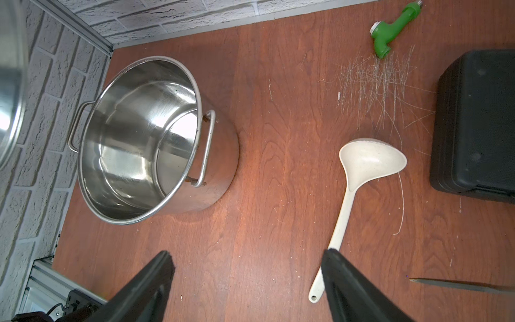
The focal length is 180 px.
Q: How far are the tips of the gripper jaws from the cream ladle? Give it in m.
A: 0.276 m
Q: Looking at the image, is the steel pot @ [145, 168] situated on the gripper's left or right?
A: left
Q: In the direction the gripper is pointing, how far off is the steel pot? Give it in m.
A: 0.333 m
